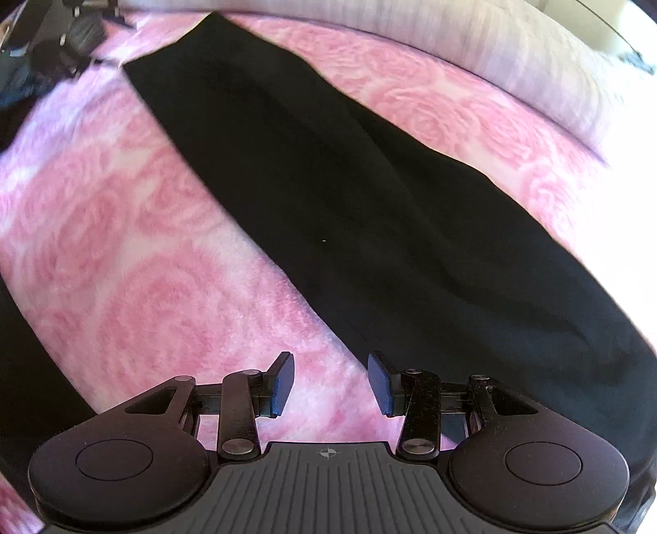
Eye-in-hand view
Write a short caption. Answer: An open gripper hovers over black cloth laid across a pink floral cover.
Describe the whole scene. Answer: A dark two-fingered gripper is held open over a surface covered in pink rose-patterned fabric. A long piece of black cloth lies diagonally across it, with more black material at the left. A pale ribbed fabric runs along the top edge, and part of another dark device shows in the upper left corner.
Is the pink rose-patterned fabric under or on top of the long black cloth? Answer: Under
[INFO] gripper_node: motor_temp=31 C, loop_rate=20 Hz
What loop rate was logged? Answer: 20 Hz
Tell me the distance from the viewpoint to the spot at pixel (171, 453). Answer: 5.1 cm
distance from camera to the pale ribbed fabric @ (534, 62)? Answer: 27.8 cm
